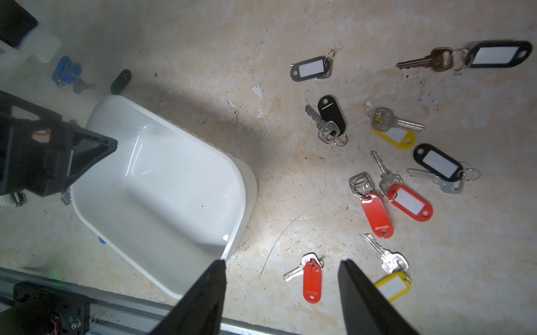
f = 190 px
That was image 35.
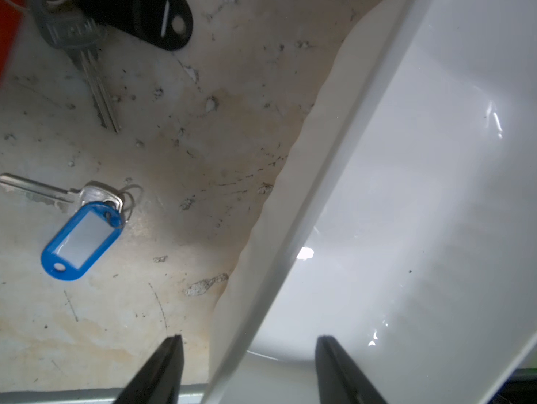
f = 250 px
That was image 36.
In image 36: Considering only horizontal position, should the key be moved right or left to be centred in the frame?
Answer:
right
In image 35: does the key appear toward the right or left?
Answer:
right
